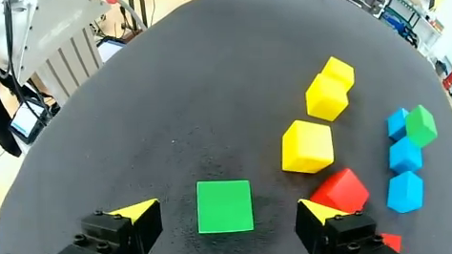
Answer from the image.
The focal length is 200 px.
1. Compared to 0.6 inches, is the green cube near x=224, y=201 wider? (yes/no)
yes
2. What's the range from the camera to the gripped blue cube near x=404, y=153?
6.1 inches
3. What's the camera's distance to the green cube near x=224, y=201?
4.1 inches
